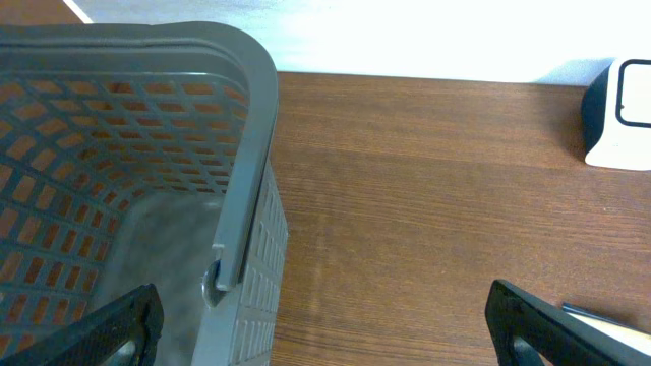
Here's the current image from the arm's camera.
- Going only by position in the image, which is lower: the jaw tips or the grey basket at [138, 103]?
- the jaw tips
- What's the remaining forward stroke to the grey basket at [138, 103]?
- 26.3 centimeters
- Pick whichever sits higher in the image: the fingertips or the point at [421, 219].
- the point at [421, 219]
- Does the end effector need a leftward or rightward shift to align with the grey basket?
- left
